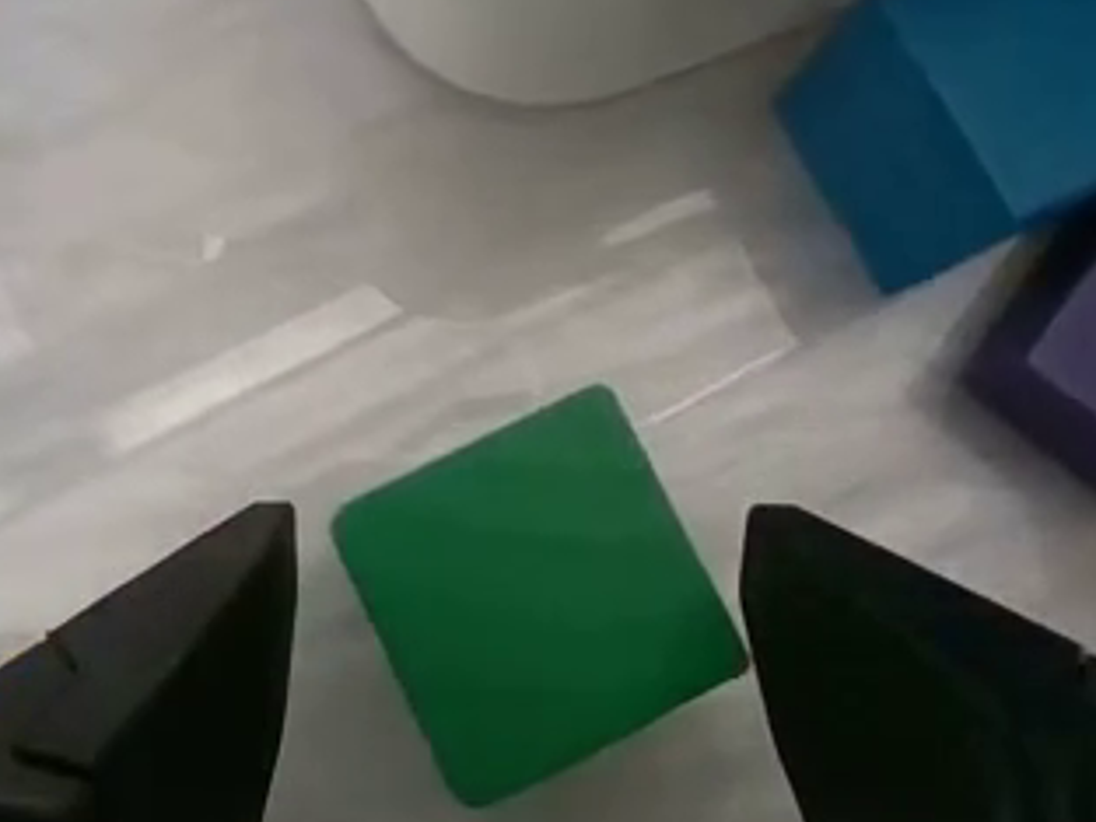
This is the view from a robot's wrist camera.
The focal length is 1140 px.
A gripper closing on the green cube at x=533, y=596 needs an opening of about 1.2 in.
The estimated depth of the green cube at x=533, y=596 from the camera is 4.1 in.
